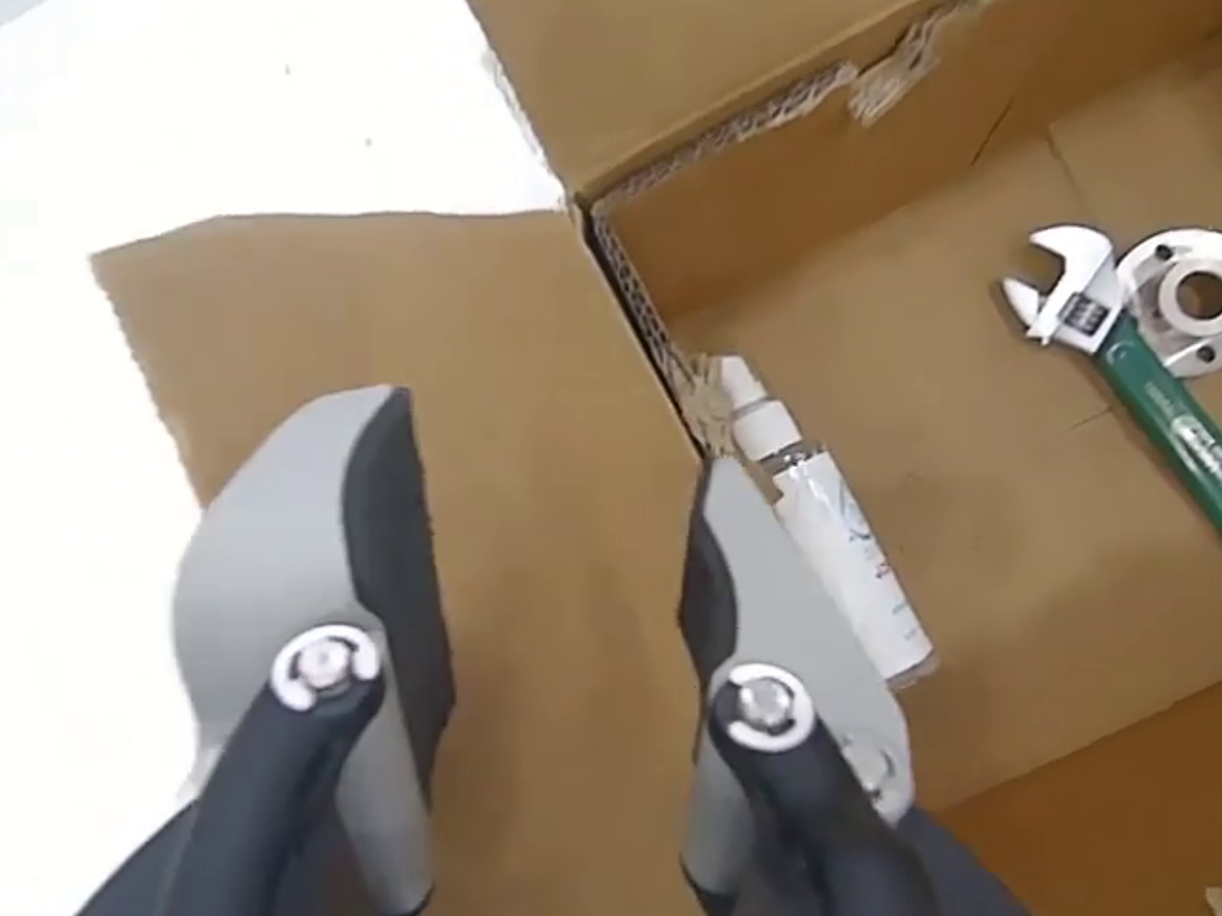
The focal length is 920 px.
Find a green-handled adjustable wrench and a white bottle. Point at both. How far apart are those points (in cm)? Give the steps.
Green-handled adjustable wrench: at (1077, 308), depth ≈ 34.4 cm
White bottle: at (823, 519), depth ≈ 33.0 cm
Offset across the image ≈ 12.9 cm
Depth offset = 34.4 - 33.0 = 1.4 cm
Total distance = √(offset across the image² + depth offset²) = √(12.9² + 1.4²) = 13.0 cm
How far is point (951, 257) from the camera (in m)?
0.362
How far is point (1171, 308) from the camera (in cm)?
32.9
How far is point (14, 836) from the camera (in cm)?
42.1
